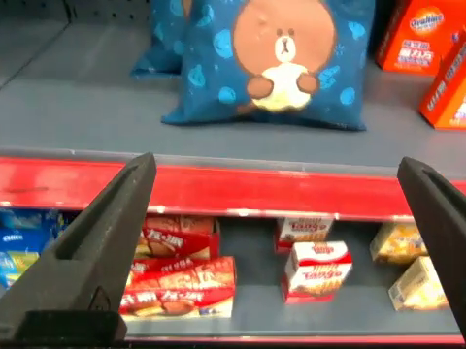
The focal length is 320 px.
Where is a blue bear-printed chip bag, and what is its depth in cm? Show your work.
Position in the image: (274, 57)
Endpoints: (182, 59), (364, 65)
Size in pixels = sqrt((364 - 182)**2 + (65 - 59)**2) = 182 px
Real size ~ 16.5 cm
Depth = focal length * real size / size in pixels = 320 * 16.5 / 182 = 29.0 cm
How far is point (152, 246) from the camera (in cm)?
60.4
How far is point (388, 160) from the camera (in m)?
0.305
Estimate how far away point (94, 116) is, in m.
0.308
